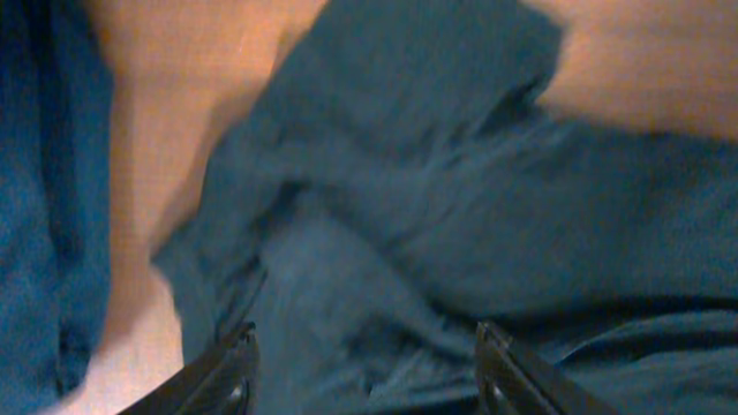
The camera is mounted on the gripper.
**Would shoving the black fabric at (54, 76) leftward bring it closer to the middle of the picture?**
No

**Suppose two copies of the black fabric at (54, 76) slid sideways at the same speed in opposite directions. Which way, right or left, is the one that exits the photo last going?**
Right

